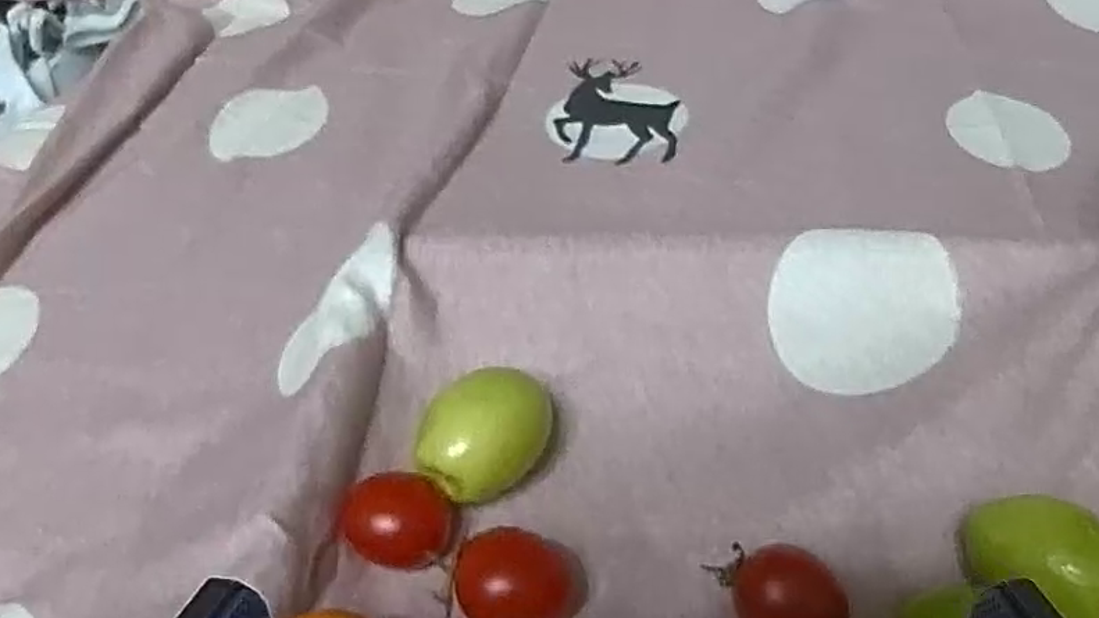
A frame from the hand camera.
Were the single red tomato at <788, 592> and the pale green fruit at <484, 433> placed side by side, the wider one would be the pale green fruit.
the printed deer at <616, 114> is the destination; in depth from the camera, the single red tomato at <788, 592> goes farther
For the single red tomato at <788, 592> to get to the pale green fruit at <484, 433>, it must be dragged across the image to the left.
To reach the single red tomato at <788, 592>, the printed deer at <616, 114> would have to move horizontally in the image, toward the right.
